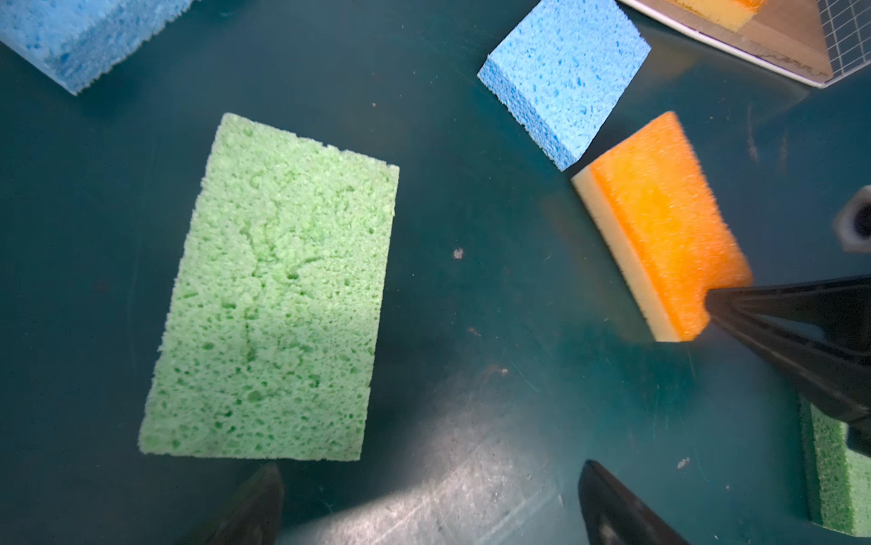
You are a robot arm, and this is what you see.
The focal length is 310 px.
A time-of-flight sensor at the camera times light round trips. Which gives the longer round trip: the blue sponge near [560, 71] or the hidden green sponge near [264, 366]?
the blue sponge
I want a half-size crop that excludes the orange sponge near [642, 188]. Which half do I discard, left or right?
right
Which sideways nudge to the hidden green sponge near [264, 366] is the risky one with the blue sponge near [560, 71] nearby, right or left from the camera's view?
right
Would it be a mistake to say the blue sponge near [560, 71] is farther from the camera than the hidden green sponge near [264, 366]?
no
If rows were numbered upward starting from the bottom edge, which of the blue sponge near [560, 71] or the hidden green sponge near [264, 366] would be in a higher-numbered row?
the blue sponge
